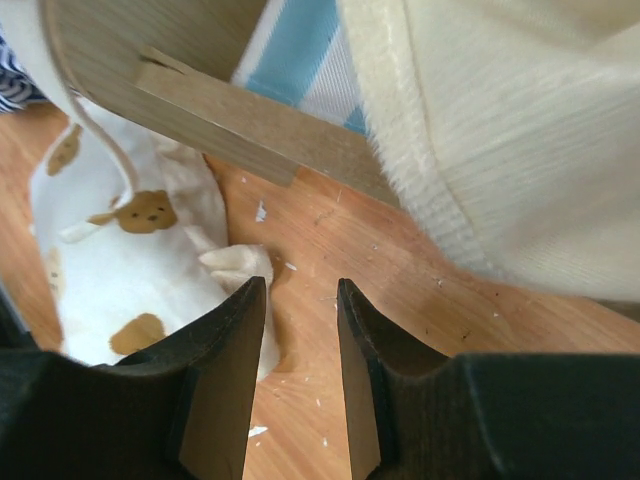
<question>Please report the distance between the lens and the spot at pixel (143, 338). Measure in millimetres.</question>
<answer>221</answer>
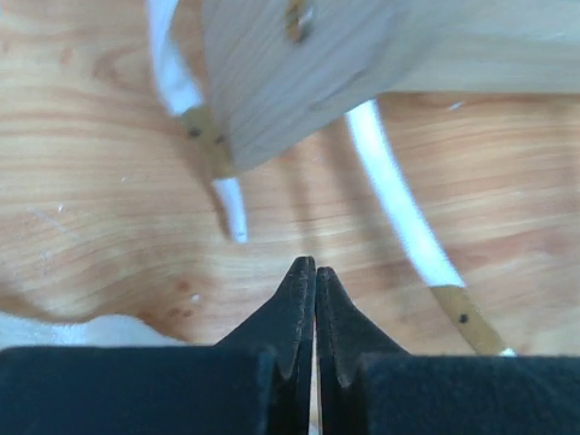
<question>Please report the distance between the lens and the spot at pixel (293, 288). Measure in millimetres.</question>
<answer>117</answer>
